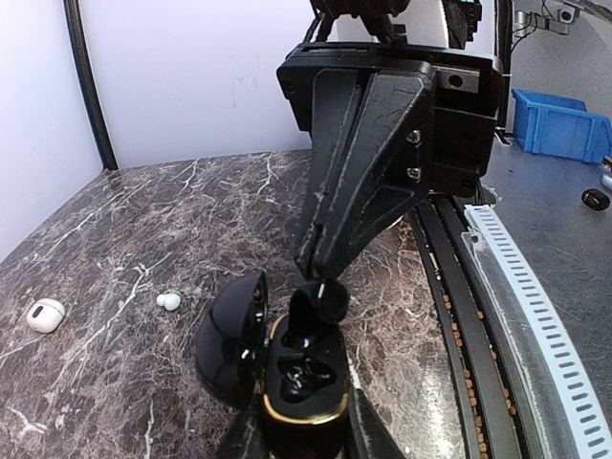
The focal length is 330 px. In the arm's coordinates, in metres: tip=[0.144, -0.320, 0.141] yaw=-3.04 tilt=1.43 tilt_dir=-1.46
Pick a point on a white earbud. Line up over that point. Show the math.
White earbud: at (170, 300)
Where the gripper would land: (306, 404)
Offset right in the image ~ -0.150 m
Offset up in the image ~ 0.181 m
Image right, in the arm's axes = (cos(yaw), sin(yaw)) = (cos(-3.04), sin(-3.04)) = (-0.995, -0.101)
Image up, in the arm's axes = (-sin(yaw), cos(yaw)) = (0.101, -0.995)
Move = offset right * image right + offset up * image up = -0.150 * (-0.995, -0.101) + 0.181 * (0.101, -0.995) = (0.168, -0.165) m
Target = tip + move = (0.144, -0.320) + (0.168, -0.165) = (0.312, -0.485) m
Distance to move = sqrt(0.168**2 + (-0.165)**2) = 0.235 m
Lined up before moving (within 0.02 m)? 0.235 >= 0.02, so no
